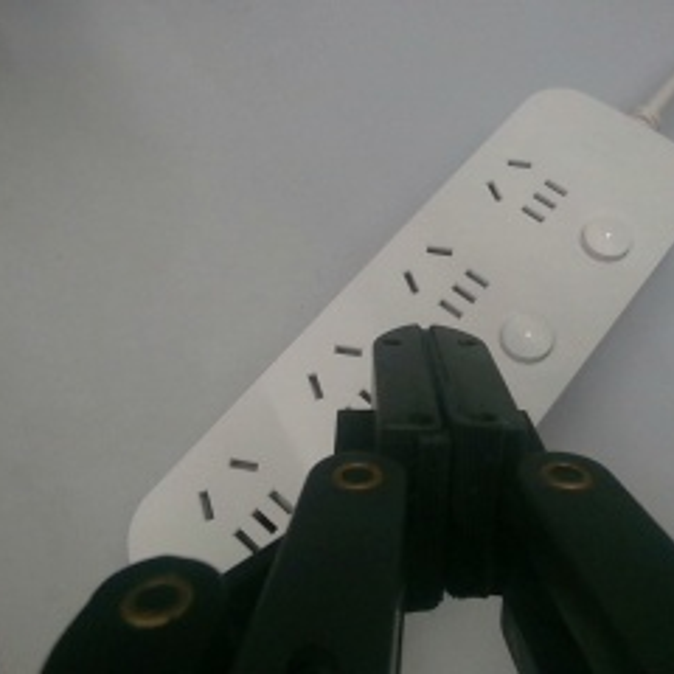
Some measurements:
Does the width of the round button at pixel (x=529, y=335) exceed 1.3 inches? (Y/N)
N.
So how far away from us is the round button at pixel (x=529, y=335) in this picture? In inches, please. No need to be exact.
About 7 inches.
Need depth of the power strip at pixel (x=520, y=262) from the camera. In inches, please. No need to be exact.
About 7 inches.
